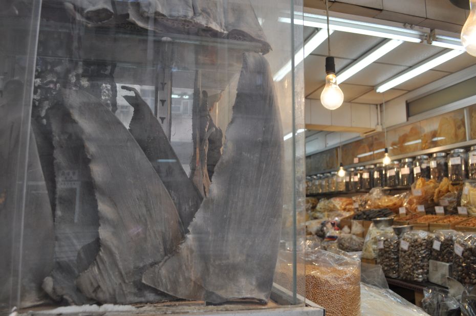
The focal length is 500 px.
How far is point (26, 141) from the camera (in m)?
1.47
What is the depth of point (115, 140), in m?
1.51
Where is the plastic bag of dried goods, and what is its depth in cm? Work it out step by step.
Position in the image: (465, 259)
Edges: (464, 284), (465, 233)
Apparent size = √((465 - 464)² + (284 - 233)²) = 51 px
True size ≈ 27.5 cm
Distance = focal length · true size / apparent size = 500 · 27.5 / 51 = 269.6 cm
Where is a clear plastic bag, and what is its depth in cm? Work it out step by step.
Position in the image: (415, 255)
Edges: (412, 280), (417, 230)
Apparent size = √((417 - 412)² + (280 - 230)²) = 50 px
True size ≈ 30.6 cm
Distance = focal length · true size / apparent size = 500 · 30.6 / 50 = 306.0 cm
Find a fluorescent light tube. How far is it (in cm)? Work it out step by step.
Position in the image: (418, 70)
Edges: (376, 90), (462, 50)
Apparent size = √((462 - 376)² + (90 - 50)²) = 95 px
True size ≈ 75.3 cm
Distance = focal length · true size / apparent size = 500 · 75.3 / 95 = 396.3 cm
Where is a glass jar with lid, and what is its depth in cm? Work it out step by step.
Position in the image: (457, 165)
Edges: (457, 181), (458, 148)
Apparent size = √((458 - 457)² + (181 - 148)²) = 33 px
True size ≈ 25.0 cm
Distance = focal length · true size / apparent size = 500 · 25.0 / 33 = 378.8 cm
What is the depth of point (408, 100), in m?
4.70
